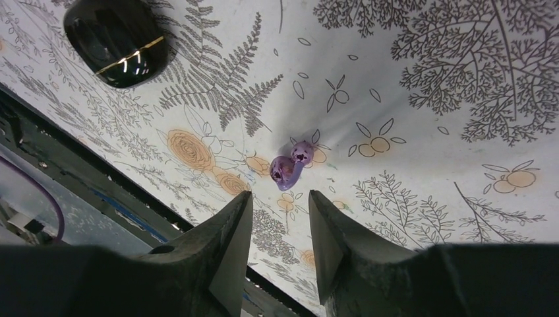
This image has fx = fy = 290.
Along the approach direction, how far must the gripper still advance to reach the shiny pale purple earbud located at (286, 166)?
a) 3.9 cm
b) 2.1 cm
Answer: b)
